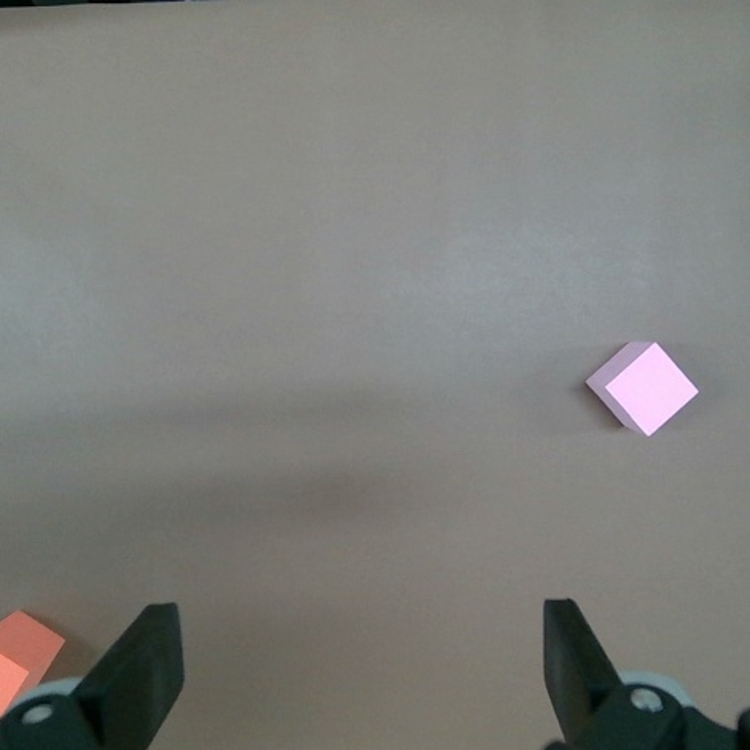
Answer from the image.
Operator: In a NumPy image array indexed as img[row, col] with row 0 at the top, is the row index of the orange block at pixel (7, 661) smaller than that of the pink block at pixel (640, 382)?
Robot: No.
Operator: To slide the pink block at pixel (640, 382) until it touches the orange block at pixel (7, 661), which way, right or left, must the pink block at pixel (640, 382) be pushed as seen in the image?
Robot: Left.
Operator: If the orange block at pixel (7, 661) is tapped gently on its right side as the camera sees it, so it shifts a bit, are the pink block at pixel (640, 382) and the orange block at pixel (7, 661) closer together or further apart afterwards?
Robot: Further apart.
